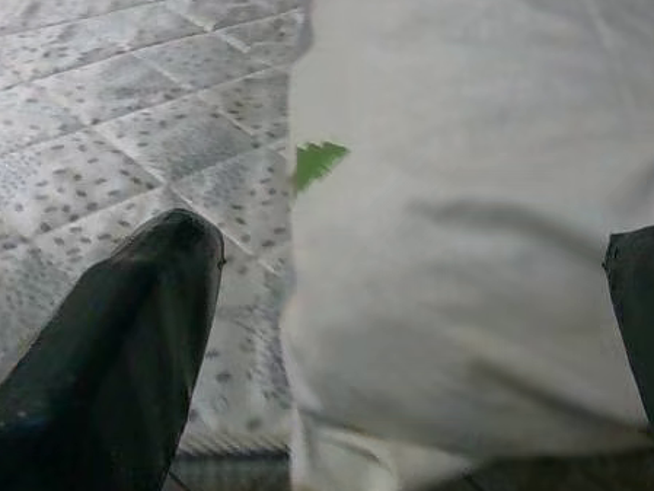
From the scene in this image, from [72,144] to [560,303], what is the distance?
0.391 meters

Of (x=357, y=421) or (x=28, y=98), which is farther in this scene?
(x=28, y=98)

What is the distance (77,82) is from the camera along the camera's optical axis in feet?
1.798

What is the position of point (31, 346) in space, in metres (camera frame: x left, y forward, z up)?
(0.031, 0.066, -0.011)

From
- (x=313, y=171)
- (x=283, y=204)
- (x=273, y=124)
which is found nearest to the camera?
(x=313, y=171)

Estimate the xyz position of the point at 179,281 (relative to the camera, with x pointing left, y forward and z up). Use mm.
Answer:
(20, 83, -5)

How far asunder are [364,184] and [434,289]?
0.216 feet

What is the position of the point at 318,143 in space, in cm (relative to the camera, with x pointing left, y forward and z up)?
(0.4, 33.9, 5.8)

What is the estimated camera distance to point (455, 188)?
264 millimetres

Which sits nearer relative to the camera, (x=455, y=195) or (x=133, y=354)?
(x=133, y=354)

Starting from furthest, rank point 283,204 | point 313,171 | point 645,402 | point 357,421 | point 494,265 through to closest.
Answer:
point 283,204 → point 313,171 → point 357,421 → point 494,265 → point 645,402

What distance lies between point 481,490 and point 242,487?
0.397 feet

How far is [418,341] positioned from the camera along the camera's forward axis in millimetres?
262

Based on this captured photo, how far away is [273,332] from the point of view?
35.7 cm

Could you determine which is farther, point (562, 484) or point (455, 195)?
point (562, 484)

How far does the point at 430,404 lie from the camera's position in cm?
27.0

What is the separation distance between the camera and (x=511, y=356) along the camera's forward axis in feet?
0.831

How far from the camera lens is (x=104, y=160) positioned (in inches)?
18.30

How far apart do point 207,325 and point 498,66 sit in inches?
9.98

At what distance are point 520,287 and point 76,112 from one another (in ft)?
1.358

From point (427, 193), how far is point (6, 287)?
261 millimetres

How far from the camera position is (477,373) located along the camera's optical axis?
25.8 cm

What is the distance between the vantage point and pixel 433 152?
28.1cm
